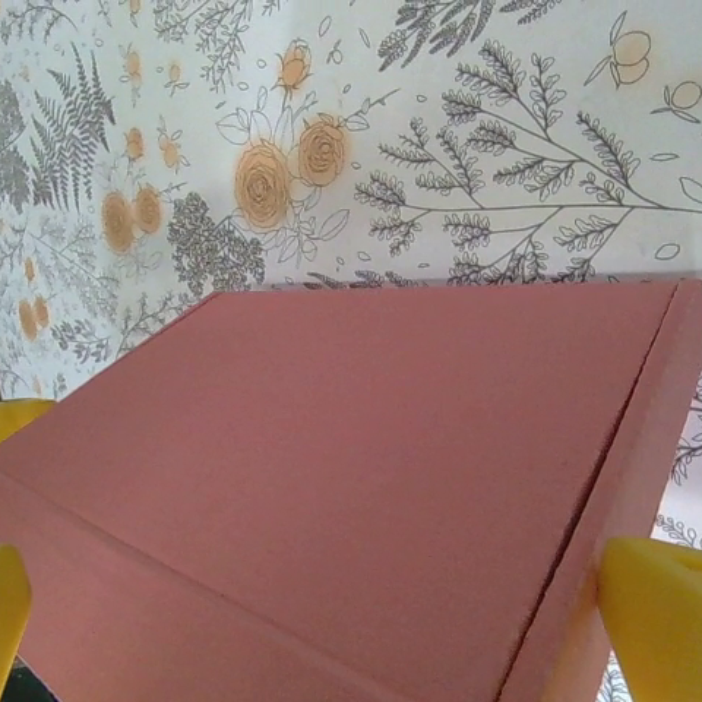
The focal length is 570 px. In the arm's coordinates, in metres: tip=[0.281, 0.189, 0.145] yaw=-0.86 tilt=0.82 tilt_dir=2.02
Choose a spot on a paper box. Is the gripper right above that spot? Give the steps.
Paper box: at (356, 496)
Going straight down, the gripper lands at: (375, 528)
Gap right in the image ≈ -0.011 m
Gap up in the image ≈ 0.000 m
Image right, in the arm's axes = (cos(yaw), sin(yaw)) = (cos(-0.86), sin(-0.86)) = (0.652, -0.758)
Image up, in the arm's axes = (-sin(yaw), cos(yaw)) = (0.758, 0.652)
Move = gap right × image right + gap up × image up = -0.011 × (0.652, -0.758) + 0.000 × (0.758, 0.652) = (-0.007, 0.008) m
New position = tip + move = (0.281, 0.189) + (-0.007, 0.008) = (0.274, 0.197) m
Distance to move = √((-0.007)² + 0.008²) = 0.011 m
Lined up (within 0.02 m)? 0.011 < 0.02, so yes
